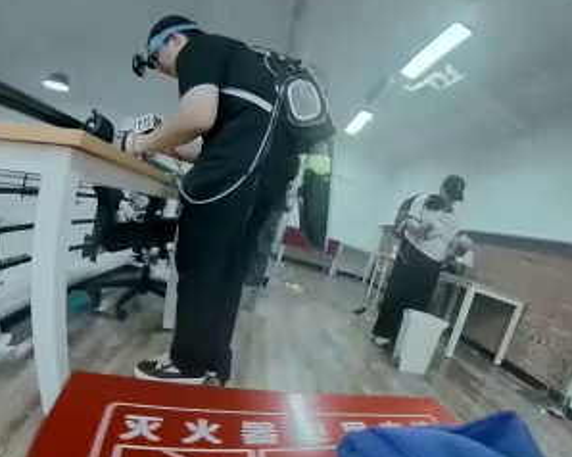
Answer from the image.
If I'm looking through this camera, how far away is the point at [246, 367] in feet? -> ~4.5 feet.
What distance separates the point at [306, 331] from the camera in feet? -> ~6.9 feet.
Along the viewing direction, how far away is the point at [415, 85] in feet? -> ~10.8 feet.
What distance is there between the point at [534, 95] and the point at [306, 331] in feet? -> ~11.3 feet.
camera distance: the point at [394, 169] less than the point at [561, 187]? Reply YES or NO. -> NO.
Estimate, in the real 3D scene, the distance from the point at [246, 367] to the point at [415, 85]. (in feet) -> ~11.5 feet.
